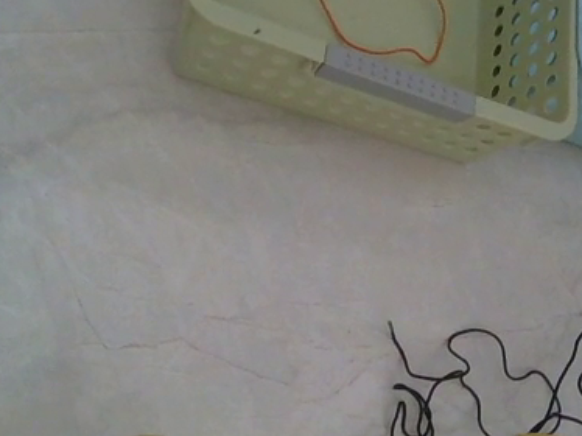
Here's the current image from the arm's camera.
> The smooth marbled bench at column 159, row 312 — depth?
297 millimetres
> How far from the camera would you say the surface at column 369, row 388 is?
325 millimetres
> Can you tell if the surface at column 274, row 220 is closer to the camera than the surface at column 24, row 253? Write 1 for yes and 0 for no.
0
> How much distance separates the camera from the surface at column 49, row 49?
309 millimetres
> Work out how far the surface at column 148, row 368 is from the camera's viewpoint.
289 millimetres
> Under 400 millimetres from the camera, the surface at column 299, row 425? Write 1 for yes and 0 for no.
1
